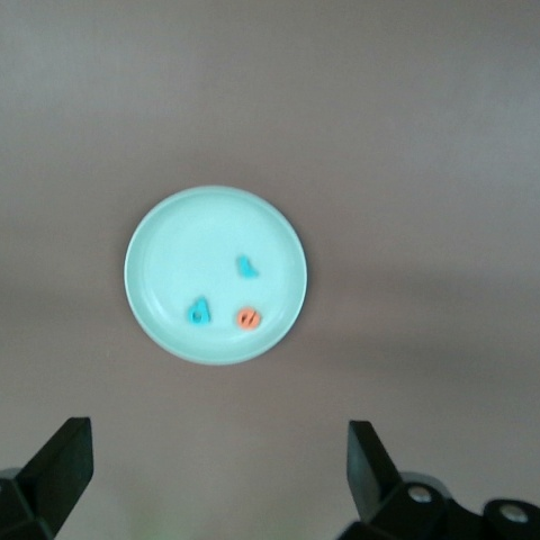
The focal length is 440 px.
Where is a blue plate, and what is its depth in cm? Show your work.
Pixel: (216, 267)
Edges: (125, 275), (306, 275)
Span in the image = 306 - 125 = 181 px
True span ≈ 19.8 cm
Depth = focal length · true span / span in the image = 440 · 19.8 / 181 = 48.1 cm
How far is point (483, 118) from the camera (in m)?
0.448
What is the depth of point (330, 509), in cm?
57.4
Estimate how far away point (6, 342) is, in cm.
52.6
